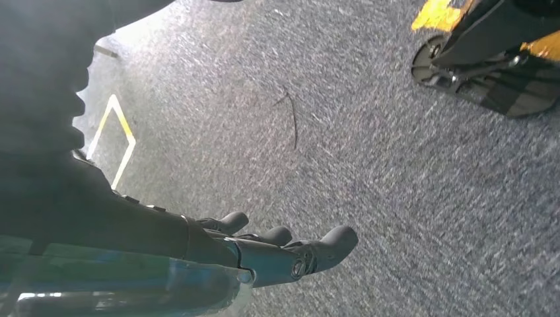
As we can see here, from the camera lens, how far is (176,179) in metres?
1.177

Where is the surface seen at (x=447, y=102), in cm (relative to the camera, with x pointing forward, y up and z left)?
(54.8, 11.7, -32.6)

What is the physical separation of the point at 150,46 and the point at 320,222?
149.4 cm

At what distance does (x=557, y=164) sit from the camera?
435 mm

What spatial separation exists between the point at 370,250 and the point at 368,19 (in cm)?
54.6

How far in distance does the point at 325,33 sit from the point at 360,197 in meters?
0.457

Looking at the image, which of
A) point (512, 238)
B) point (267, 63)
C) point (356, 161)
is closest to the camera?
point (512, 238)

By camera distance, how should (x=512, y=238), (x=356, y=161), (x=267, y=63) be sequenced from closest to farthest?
(x=512, y=238), (x=356, y=161), (x=267, y=63)

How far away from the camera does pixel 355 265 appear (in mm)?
611

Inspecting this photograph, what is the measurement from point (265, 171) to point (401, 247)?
1.383 ft

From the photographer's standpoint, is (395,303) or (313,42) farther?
(313,42)

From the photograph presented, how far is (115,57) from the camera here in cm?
206.3

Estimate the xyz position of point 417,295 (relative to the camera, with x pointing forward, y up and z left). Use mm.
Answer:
(523, -248, -257)

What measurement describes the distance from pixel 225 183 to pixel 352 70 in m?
0.531

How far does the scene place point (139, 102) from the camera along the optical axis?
1593 millimetres

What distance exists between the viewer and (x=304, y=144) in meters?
0.758

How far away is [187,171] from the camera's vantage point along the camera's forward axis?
1129 millimetres

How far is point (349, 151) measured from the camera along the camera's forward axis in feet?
2.186

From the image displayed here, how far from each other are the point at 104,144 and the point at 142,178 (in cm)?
71.8

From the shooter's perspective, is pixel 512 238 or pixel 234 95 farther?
pixel 234 95

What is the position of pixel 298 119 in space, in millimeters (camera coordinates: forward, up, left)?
(788, 117, -52)

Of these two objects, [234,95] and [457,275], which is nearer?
[457,275]

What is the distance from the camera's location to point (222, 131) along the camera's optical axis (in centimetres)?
101.4
